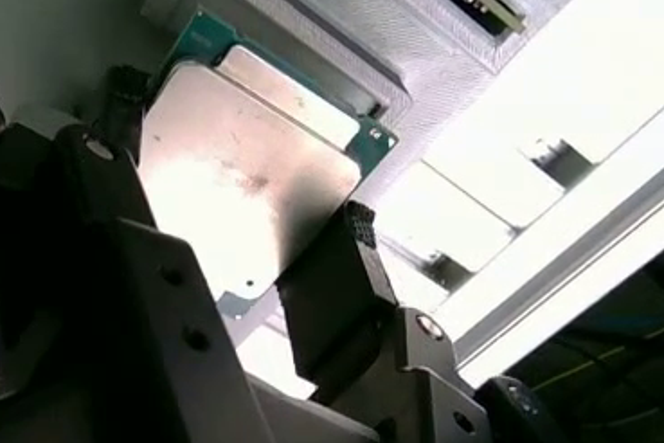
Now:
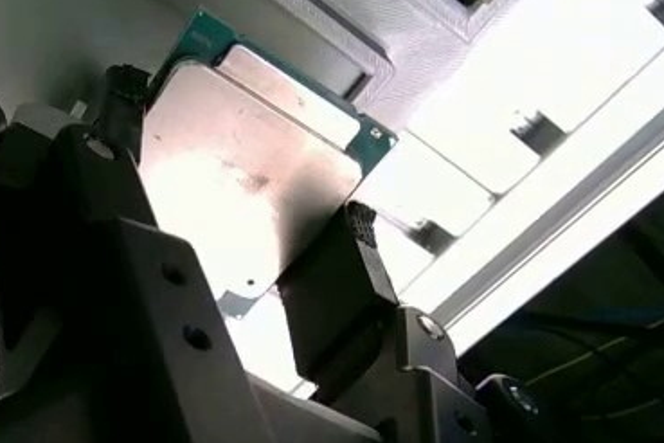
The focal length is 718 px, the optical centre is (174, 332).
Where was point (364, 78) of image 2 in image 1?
[379, 109]
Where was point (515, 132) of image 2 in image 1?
[537, 161]
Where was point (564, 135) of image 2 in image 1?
[590, 167]
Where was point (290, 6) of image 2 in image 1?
[298, 31]
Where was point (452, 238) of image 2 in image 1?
[468, 274]
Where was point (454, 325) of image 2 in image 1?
[468, 361]
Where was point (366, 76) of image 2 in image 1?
[381, 107]
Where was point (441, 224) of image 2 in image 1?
[456, 258]
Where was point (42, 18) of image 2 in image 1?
[26, 43]
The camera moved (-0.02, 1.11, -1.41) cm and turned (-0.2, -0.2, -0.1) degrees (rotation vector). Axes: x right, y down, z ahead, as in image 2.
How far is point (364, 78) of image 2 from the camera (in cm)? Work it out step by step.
In image 1: (379, 109)
Lens distortion: small
With the camera's turn undone = (379, 109) rotated by (0.2, 0.2, 0.1) degrees = (382, 106)
Disparity in y = 106 − 78 = 28 px
Pixels from centre = 106 − 332 = -226 px
Depth = (focal length × move down − pixels from centre × move ahead) / disparity = (718 × 1.11 − (-226) × (-1.41)) / 28 = (796.98 − 318.66) / 28 = 478.32 / 28 = 17.1 cm
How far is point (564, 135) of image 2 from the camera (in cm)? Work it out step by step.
In image 1: (590, 167)
Lens distortion: too large to triangulate
Depth by eye ≈ 19.4 cm
